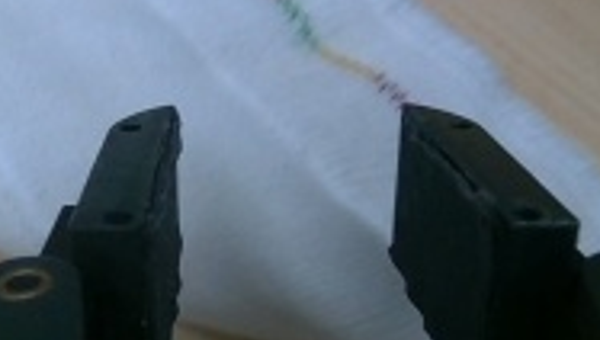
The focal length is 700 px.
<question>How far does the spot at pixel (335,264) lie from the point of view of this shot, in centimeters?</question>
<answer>10.1 centimeters</answer>
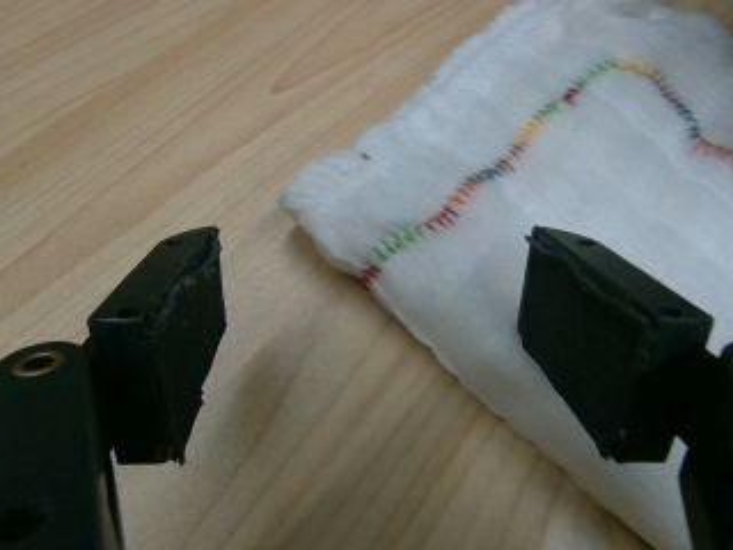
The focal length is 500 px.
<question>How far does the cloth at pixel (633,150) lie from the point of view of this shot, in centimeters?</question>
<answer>13.5 centimeters</answer>
